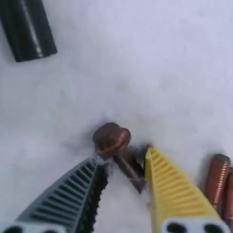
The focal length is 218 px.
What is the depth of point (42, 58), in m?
0.11
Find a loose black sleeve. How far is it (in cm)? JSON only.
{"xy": [26, 29], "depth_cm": 8.9}
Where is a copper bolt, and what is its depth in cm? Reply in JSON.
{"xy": [113, 140], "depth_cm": 11.1}
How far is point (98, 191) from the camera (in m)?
0.10
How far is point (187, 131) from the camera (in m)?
0.13
